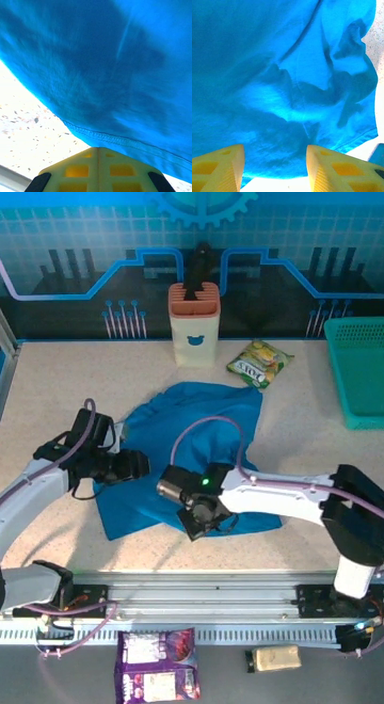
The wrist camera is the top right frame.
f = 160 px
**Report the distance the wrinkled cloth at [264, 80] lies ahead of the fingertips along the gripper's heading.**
Roughly 11.9 centimetres

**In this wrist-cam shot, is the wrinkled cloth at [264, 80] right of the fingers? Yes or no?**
No

